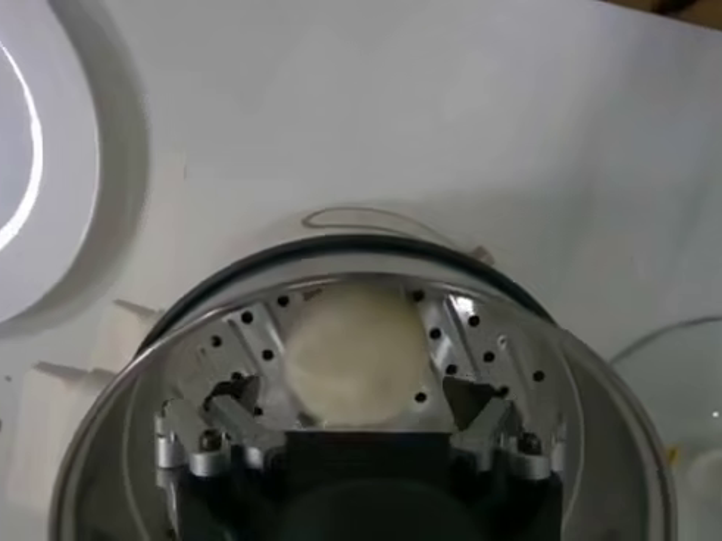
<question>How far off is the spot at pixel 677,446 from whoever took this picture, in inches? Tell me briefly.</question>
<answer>The distance between the lens and the spot at pixel 677,446 is 19.3 in.</answer>
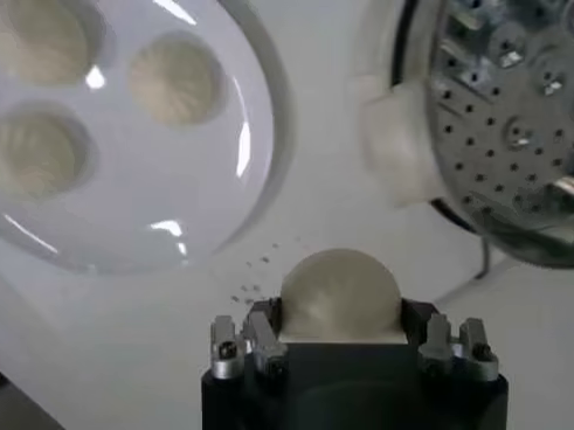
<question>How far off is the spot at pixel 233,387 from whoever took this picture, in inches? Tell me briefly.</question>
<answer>The distance between the lens and the spot at pixel 233,387 is 5.5 in.</answer>
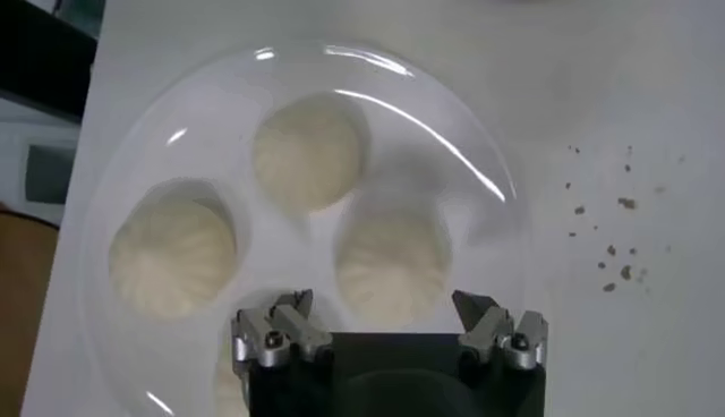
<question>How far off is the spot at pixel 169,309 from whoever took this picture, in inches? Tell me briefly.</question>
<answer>The distance between the lens and the spot at pixel 169,309 is 9.4 in.</answer>
